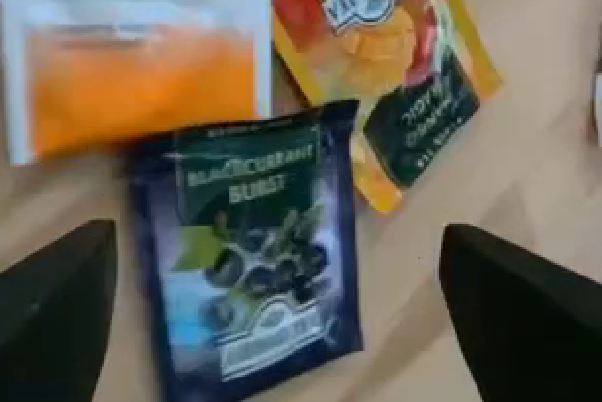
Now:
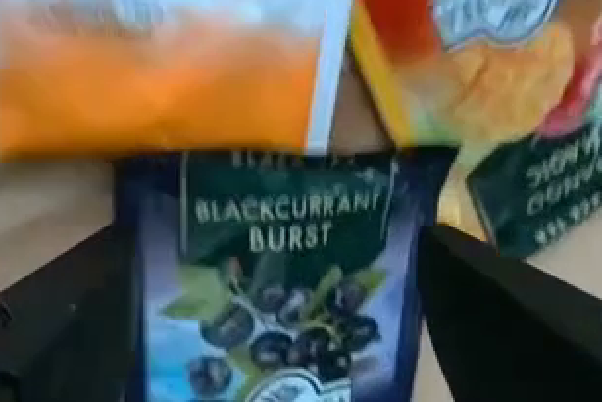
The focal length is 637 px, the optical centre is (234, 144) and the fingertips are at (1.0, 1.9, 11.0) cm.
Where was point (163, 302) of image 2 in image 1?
[173, 260]
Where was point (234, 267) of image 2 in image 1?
[223, 218]
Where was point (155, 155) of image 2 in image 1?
[154, 139]
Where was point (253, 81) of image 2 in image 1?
[213, 72]
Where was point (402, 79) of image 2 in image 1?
[309, 58]
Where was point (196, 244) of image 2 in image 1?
[191, 206]
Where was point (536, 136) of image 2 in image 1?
[402, 88]
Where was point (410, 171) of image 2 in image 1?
[328, 125]
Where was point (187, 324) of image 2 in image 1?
[193, 274]
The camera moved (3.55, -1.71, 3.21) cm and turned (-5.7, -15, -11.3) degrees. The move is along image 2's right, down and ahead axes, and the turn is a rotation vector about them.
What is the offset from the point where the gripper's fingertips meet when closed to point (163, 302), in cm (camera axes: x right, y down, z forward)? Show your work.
In image 1: (173, 260)
Lens distortion: small
With the camera's turn undone = (173, 260) rotated by (5.7, 15, 11.3) degrees = (324, 198)
Disparity in x = 324 − 163 = 161 px
Pixels from centre = 324 − 234 = 90 px
Depth = (focal length × move right − pixels from centre × move ahead) ÷ disparity = (637 × 3.55 − 90 × 3.21) ÷ 161 = (2261.35 − 288.9) ÷ 161 = 1972.45 ÷ 161 = 12.3 cm
Right of the camera = (x − centre x) × depth ÷ focal length = (163 − 234) × 12.3 ÷ 637 = -1.4 cm
Down from the camera = (y − centre y) × depth ÷ focal length = (302 − 144) × 12.3 ÷ 637 = 3.1 cm
Offset = (right, down, depth) − fingertips = (-1.4, 3.1, 12.3) − (1.0, 1.9, 11.0) = (-2.4, 1.2, 1.3) cm
Between the fingers? maybe
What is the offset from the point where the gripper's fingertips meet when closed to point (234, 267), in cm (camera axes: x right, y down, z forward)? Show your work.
In image 1: (223, 218)
Lens distortion: small
With the camera's turn undone = (223, 218) rotated by (5.7, 15, 11.3) degrees = (383, 169)
Disparity in x = 383 − 234 = 149 px
Pixels from centre = 383 − 234 = 149 px
Depth = (focal length × move right − pixels from centre × move ahead) ÷ disparity = (637 × 3.55 − 149 × 3.21) ÷ 149 = (2261.35 − 478.29) ÷ 149 = 1783.06 ÷ 149 = 12.0 cm
Right of the camera = (x − centre x) × depth ÷ focal length = (234 − 234) × 12.0 ÷ 637 = 0.0 cm
Down from the camera = (y − centre y) × depth ÷ focal length = (267 − 144) × 12.0 ÷ 637 = 2.3 cm
Offset = (right, down, depth) − fingertips = (0.0, 2.3, 12.0) − (1.0, 1.9, 11.0) = (-1.0, 0.4, 1.0) cm
Between the fingers? maybe
